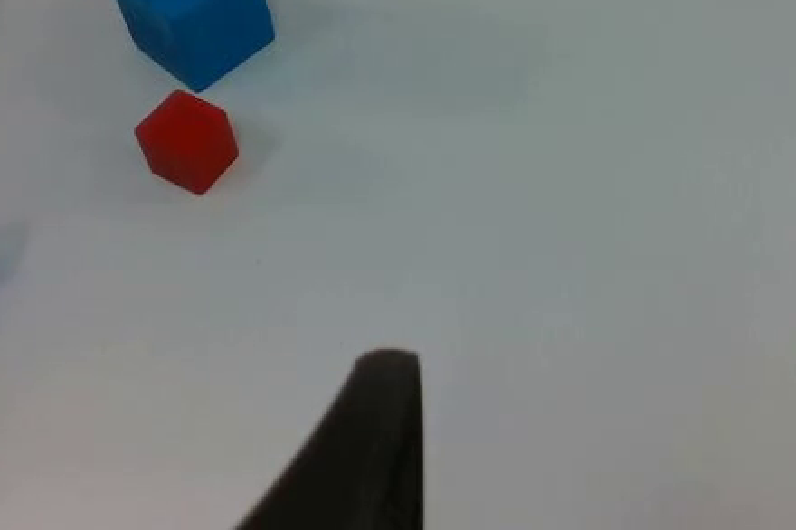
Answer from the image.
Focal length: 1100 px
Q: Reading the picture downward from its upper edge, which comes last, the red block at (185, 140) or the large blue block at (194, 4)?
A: The red block
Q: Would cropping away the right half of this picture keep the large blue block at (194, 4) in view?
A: Yes
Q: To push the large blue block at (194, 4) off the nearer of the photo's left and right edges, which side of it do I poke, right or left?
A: Right
